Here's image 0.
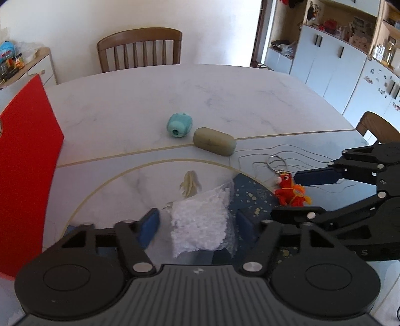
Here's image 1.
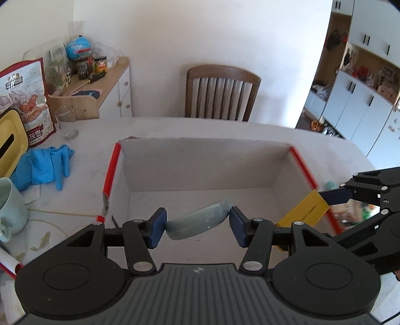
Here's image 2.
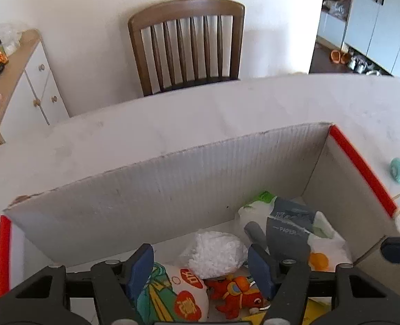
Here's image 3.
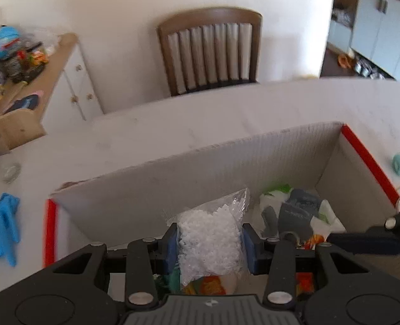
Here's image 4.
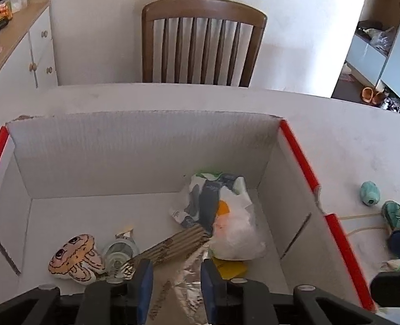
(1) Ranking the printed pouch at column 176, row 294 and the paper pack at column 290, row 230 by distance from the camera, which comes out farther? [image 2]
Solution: The paper pack is deeper.
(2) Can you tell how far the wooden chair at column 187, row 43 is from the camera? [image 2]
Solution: Looks like 983 millimeters.
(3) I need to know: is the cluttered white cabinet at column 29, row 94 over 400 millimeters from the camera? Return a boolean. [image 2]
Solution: True
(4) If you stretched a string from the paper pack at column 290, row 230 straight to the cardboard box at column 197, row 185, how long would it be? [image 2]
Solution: My estimate is 85 millimeters.
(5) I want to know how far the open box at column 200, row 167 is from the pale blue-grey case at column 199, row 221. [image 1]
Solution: It comes to 183 millimeters.
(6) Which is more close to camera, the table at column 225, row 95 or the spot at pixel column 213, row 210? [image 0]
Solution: Going with the spot at pixel column 213, row 210.
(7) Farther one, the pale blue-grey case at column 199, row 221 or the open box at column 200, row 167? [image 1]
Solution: The open box sits farther back.
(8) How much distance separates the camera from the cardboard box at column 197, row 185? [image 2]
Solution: Roughly 209 millimeters from the viewpoint.
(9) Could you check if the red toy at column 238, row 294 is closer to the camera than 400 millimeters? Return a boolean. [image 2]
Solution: True
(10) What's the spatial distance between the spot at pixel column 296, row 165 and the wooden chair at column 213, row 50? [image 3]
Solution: Around 913 millimeters.
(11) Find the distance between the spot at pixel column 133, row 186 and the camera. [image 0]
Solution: The camera is 189 millimeters from the spot at pixel column 133, row 186.
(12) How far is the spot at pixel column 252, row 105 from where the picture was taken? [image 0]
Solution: Approximately 315 millimeters.
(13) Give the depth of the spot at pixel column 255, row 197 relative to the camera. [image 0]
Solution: About 190 millimeters from the camera.
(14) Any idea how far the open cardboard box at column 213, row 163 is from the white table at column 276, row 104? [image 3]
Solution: That's roughly 265 millimeters.
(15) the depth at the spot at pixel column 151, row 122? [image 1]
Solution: It's 493 millimeters away.
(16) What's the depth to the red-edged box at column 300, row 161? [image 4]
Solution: Around 276 millimeters.
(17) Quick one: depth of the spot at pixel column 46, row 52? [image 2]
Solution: Looks like 824 millimeters.
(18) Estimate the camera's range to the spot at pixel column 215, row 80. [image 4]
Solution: It's 1226 millimeters away.
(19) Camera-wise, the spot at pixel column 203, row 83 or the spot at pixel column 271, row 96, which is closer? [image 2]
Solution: The spot at pixel column 271, row 96 is nearer.
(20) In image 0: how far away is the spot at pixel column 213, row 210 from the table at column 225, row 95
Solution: Approximately 254 millimeters.
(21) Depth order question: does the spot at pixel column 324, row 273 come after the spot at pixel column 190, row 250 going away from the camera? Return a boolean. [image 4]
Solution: True
